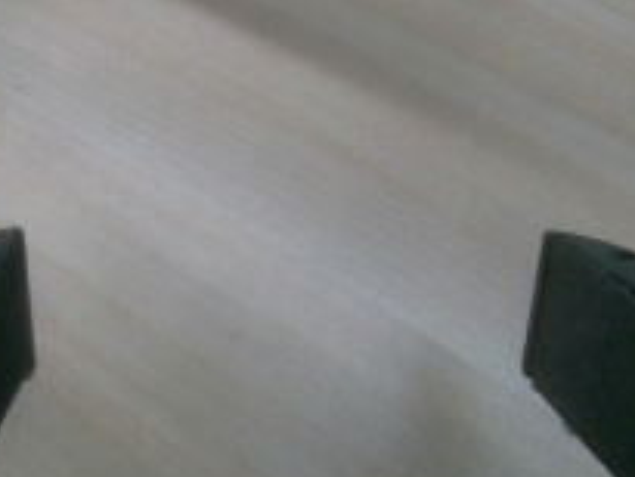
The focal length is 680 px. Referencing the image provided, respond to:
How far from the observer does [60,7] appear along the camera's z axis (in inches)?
5.76

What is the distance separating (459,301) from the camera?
13.3 cm

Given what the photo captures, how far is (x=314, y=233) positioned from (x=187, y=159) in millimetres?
30

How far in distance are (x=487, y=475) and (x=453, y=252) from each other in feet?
0.13

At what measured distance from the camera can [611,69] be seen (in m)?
0.16

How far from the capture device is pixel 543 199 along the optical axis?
144 mm

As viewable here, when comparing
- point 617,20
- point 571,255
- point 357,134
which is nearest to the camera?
point 571,255

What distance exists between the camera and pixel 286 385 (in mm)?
122

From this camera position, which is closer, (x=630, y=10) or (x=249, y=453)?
(x=249, y=453)

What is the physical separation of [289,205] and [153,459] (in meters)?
0.05

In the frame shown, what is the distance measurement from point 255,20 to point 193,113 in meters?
0.03

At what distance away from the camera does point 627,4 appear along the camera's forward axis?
0.546ft

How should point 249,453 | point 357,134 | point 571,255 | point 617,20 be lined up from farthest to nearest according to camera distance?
1. point 617,20
2. point 357,134
3. point 249,453
4. point 571,255

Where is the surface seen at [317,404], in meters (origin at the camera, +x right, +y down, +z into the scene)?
(0.000, 0.029, 0.122)

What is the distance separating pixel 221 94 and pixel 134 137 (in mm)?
21

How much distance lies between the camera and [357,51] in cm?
15.2

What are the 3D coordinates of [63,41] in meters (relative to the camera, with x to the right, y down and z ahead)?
(-0.057, -0.044, 0.143)

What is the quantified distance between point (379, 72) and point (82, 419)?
0.310 ft

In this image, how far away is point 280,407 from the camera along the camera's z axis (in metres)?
0.12

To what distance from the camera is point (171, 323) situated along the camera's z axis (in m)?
0.12

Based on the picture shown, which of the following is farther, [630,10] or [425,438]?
[630,10]

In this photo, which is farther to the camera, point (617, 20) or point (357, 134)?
point (617, 20)

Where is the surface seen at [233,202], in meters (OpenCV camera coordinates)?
(-0.017, -0.007, 0.134)
